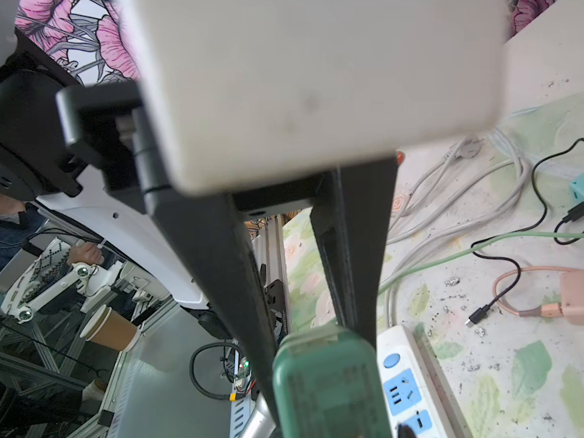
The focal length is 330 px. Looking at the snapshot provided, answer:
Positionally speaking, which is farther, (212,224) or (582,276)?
(582,276)

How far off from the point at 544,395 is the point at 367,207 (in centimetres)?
27.3

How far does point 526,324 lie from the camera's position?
0.279m

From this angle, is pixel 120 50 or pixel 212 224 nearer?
pixel 212 224

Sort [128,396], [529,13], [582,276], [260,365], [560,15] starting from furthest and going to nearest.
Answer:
[128,396] → [529,13] → [560,15] → [582,276] → [260,365]

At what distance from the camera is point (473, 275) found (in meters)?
0.350

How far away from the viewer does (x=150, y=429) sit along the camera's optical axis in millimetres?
622

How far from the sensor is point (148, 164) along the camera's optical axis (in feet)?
0.309

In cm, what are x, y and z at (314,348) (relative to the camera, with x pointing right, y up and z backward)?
(0.6, -3.1, -8.1)

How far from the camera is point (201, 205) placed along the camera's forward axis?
0.093m

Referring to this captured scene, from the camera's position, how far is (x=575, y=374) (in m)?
0.229

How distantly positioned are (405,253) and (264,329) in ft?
1.246

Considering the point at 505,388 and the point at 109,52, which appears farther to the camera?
the point at 109,52

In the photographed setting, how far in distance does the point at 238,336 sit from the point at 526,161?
441 millimetres

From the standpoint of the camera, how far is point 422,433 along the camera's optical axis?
26.2 cm

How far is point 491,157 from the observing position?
437 mm

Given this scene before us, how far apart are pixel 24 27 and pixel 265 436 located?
2.164ft

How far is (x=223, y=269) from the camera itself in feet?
0.316

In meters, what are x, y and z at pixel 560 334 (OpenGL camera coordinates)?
(0.240, -0.096, -0.254)

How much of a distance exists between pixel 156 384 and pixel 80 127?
2.422 feet

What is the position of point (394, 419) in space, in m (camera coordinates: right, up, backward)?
(0.098, -0.179, -0.288)

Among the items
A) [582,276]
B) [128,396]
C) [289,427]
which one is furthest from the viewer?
[128,396]

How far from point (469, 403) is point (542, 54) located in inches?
20.42
